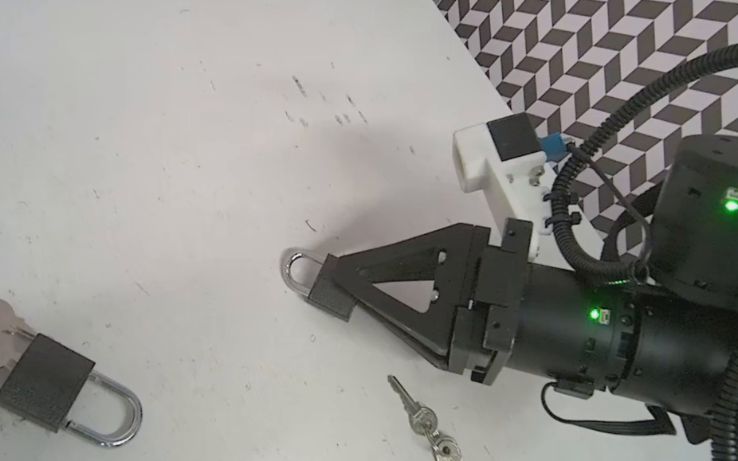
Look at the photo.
The point at (240,115) appears at a camera distance of 391 millimetres.
The point at (672,180) appears at a camera distance of 264 millimetres.
The point at (692,363) appears at a camera distance of 268 millimetres.
The point at (730,342) appears at a camera distance of 268 millimetres.
The point at (89,184) appears at a camera distance of 286 millimetres.
The point at (520,1) appears at a camera distance of 709 millimetres.
